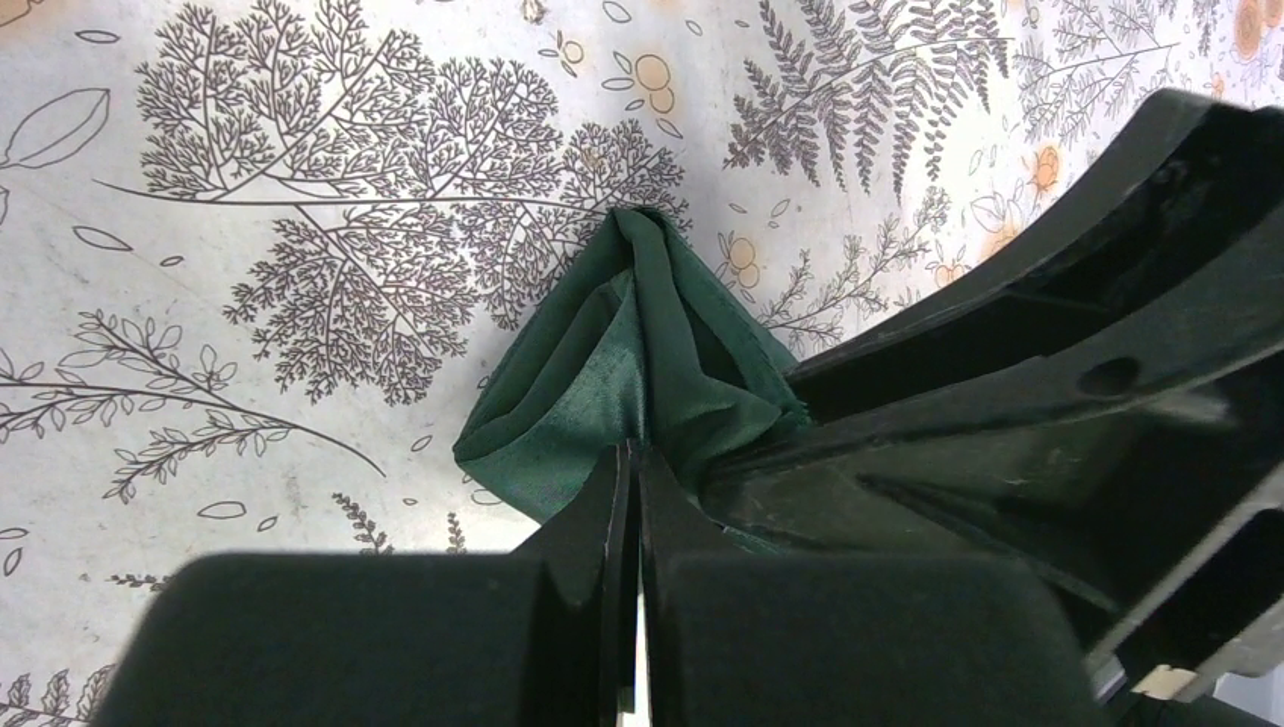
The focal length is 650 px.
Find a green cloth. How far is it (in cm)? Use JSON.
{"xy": [644, 362], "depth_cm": 15.5}
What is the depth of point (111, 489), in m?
0.129
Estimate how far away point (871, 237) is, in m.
0.237
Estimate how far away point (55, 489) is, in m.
0.125
